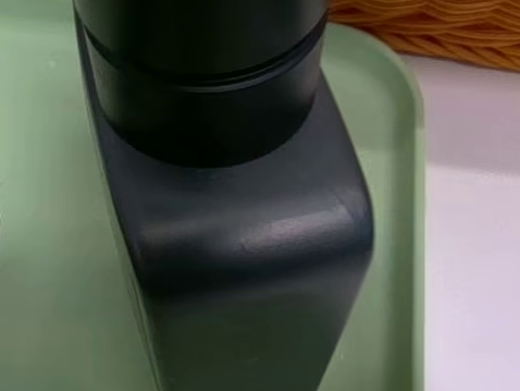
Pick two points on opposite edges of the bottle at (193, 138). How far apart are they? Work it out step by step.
Physical size ≈ 3.6 cm
Edges: (97, 147), (344, 126)
Size in pixels = √((344 − 97)² + (147 − 126)²) = 248 px
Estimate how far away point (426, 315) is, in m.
0.201
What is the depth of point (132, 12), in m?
0.077
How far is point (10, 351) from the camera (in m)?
0.194
